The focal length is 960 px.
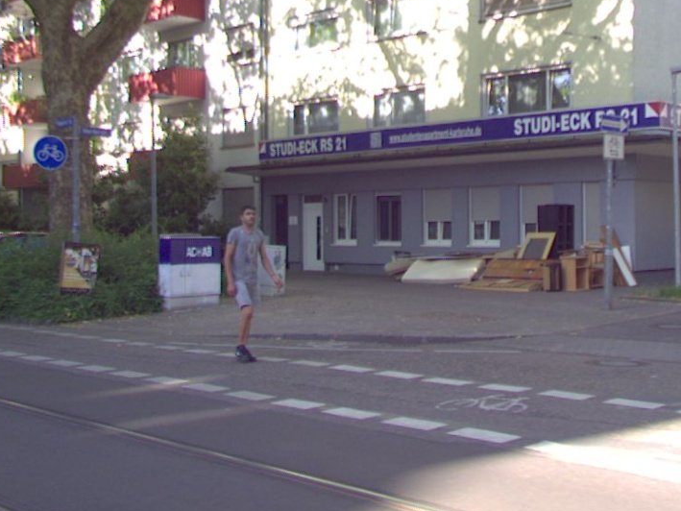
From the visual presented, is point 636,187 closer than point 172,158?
Yes

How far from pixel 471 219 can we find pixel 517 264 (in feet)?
11.1

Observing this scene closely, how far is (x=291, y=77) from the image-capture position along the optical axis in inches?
1259

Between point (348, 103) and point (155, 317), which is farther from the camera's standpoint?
point (348, 103)

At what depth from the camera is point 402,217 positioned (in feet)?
92.3

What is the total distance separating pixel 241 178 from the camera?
1337 inches

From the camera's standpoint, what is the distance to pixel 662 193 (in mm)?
23462

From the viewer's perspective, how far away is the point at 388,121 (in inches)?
1140

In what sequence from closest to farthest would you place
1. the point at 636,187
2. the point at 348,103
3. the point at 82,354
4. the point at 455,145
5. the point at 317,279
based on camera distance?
the point at 82,354, the point at 636,187, the point at 455,145, the point at 317,279, the point at 348,103

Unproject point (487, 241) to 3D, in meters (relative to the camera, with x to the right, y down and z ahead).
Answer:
(4.62, -0.44, 29.76)

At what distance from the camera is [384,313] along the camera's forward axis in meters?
17.2

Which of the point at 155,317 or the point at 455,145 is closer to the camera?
the point at 155,317

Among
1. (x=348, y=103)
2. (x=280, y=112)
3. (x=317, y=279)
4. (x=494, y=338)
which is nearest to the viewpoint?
(x=494, y=338)

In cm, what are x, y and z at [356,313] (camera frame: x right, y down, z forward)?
(32, 101, 1735)

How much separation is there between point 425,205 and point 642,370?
1765cm

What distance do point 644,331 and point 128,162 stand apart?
26.6 m

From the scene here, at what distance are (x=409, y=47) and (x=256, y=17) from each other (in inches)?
291

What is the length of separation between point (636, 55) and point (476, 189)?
18.7 feet

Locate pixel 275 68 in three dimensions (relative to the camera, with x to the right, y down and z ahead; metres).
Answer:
(-2.15, -6.18, 32.60)

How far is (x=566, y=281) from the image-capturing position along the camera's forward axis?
21131 millimetres

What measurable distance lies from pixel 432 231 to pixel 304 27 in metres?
8.66

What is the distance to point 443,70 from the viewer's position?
1069 inches

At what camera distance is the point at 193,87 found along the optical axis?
116ft
